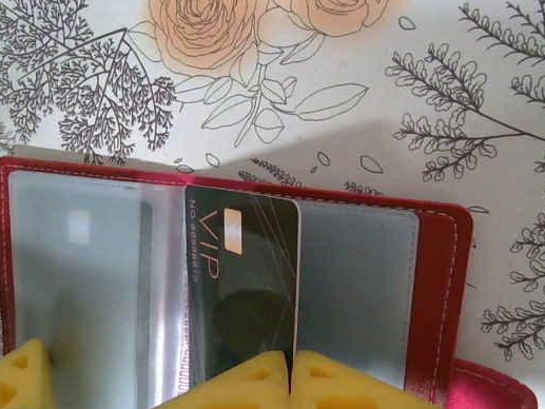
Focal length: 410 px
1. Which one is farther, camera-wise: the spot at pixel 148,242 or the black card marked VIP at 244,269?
It would be the spot at pixel 148,242.
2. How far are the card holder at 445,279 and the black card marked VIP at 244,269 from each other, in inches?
Estimated: 2.0 in.
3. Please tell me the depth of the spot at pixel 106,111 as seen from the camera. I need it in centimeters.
It's 14.0 cm away.
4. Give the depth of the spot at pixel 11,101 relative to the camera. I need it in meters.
Depth: 0.154 m.
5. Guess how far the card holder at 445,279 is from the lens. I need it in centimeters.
Around 10.1 cm.
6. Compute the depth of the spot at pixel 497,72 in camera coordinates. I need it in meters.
0.099 m, roughly.
